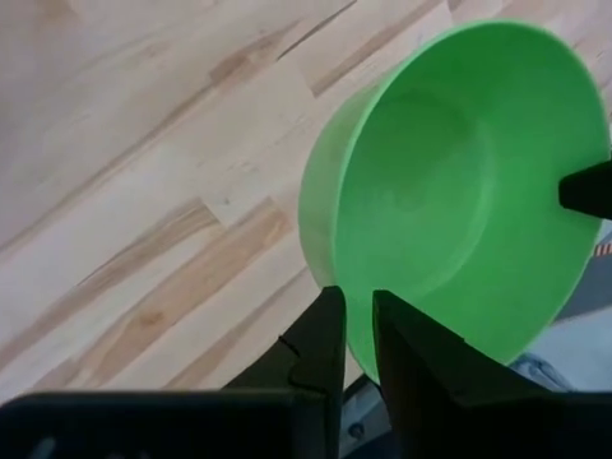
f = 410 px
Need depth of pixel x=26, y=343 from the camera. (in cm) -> It's roughly 32.5cm from the lens.
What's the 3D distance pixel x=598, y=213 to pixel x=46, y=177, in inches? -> Approximately 12.9in.
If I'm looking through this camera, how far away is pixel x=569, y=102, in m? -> 0.150m, roughly.
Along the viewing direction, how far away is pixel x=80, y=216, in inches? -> 12.3in from the camera.
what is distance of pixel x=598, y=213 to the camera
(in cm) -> Roughly 15.6cm from the viewpoint.
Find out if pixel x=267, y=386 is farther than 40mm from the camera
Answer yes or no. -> Yes
